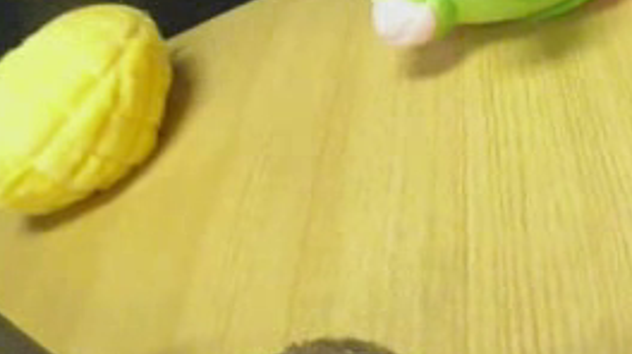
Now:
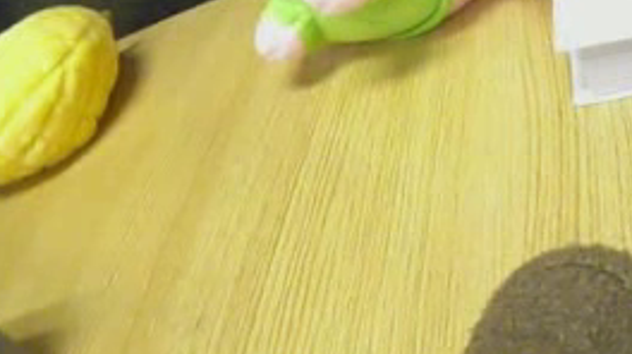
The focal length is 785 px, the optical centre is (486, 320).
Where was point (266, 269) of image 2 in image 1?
[463, 291]
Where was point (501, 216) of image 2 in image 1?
out of view
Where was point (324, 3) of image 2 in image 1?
out of view
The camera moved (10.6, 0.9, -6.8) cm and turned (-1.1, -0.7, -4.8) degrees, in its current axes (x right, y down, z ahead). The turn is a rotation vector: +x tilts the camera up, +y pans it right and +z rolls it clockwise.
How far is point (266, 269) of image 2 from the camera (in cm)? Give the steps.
Match in image 1: (463, 291)
Lens distortion: too large to triangulate
Estimated depth: about 38.2 cm
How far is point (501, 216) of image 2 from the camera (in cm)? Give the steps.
Match in image 1: out of view, so can't triangulate
Estimated depth: about 34.6 cm
